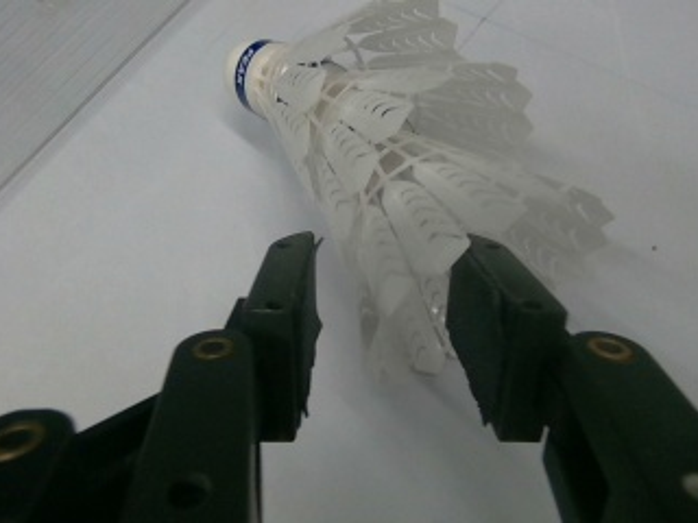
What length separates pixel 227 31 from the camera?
0.200 meters

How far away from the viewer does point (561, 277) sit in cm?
12.6

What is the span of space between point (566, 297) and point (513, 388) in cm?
6.6

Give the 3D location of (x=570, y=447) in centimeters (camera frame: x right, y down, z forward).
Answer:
(3.1, 2.6, 6.5)

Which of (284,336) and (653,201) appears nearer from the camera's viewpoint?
(284,336)

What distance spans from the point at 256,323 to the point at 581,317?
3.85 inches

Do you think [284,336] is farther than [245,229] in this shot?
No

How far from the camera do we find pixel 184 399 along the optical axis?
61 millimetres

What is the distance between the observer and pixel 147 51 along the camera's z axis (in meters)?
0.206

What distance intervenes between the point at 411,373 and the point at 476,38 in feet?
0.402

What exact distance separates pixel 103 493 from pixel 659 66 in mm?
187

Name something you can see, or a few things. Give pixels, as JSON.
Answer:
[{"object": "shuttlecock", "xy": [408, 153]}]

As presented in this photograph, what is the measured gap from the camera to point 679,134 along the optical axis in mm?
145

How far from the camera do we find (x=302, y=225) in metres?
0.160

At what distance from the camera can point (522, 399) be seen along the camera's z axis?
76 mm

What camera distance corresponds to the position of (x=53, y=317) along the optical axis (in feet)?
0.553

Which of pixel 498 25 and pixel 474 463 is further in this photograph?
pixel 498 25

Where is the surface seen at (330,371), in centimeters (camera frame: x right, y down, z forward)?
(-0.6, 3.3, 14.1)
